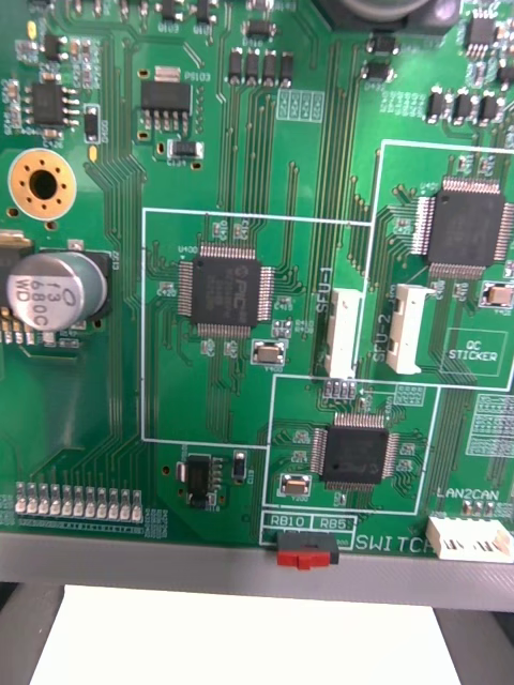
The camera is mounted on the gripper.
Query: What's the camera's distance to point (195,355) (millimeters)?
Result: 64 millimeters
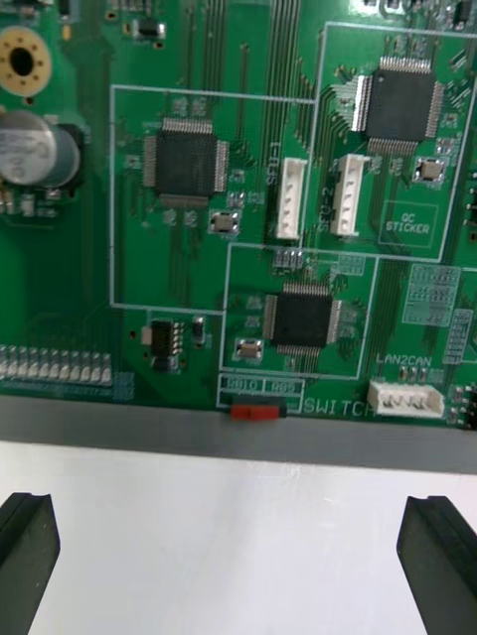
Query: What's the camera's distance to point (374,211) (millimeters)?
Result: 66 millimeters
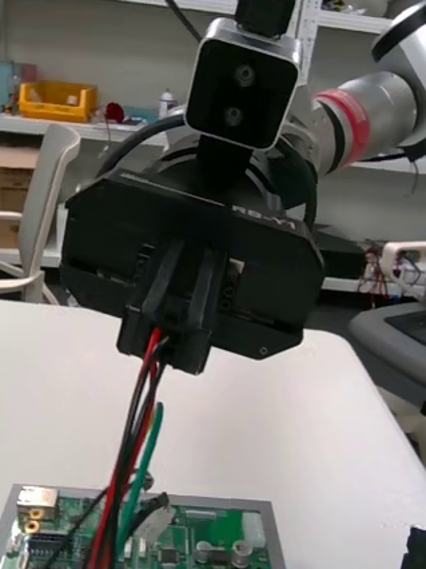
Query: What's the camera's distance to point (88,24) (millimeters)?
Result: 2635 millimeters
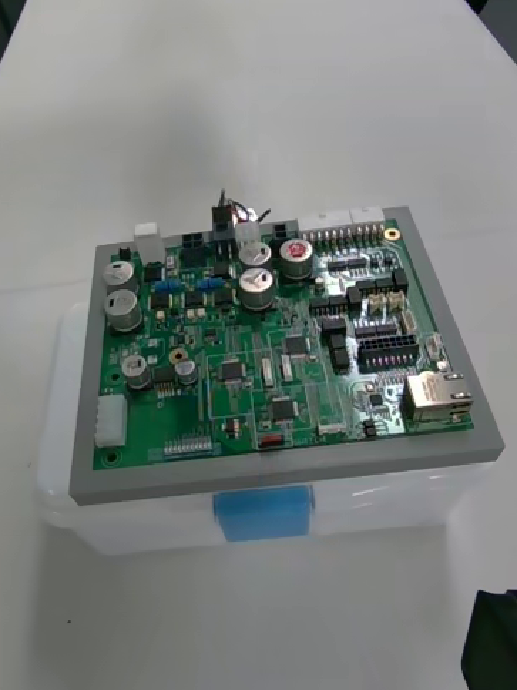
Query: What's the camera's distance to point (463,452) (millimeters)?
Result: 248 millimeters
